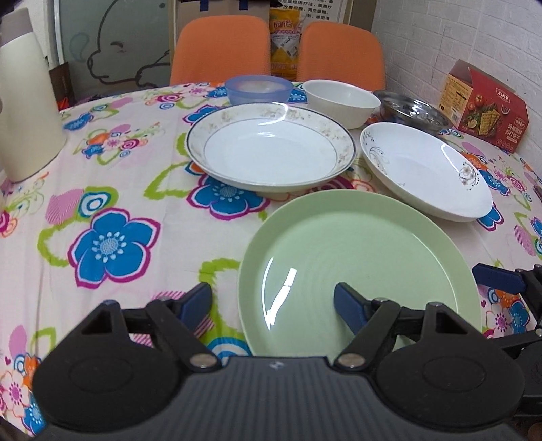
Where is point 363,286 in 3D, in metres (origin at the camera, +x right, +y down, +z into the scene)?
(0.061, 0.044, 0.173)

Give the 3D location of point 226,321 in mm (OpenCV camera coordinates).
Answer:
(-34, 60, 149)

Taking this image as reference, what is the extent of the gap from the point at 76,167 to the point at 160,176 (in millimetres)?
144

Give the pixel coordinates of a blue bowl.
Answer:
(259, 90)

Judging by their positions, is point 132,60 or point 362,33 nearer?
point 362,33

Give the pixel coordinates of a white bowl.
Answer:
[340, 102]

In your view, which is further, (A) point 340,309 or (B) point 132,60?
(B) point 132,60

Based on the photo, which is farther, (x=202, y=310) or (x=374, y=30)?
(x=374, y=30)

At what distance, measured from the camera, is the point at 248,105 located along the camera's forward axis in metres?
0.302

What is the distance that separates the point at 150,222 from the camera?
19.7 cm

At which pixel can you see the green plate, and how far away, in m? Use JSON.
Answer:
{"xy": [356, 268], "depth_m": 0.183}

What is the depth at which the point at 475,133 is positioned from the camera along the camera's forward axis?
43.7 cm

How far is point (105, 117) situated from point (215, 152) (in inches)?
11.11

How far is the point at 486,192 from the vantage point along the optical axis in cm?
23.1

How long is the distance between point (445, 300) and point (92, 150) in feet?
1.442

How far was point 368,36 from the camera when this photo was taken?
769 mm

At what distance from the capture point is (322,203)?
20.8 centimetres

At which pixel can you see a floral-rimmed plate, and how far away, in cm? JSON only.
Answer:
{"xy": [271, 149], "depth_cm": 27.9}

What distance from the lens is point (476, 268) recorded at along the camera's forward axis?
18.1 cm

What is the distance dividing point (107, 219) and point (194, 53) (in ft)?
2.694

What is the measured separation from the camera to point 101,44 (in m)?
0.900
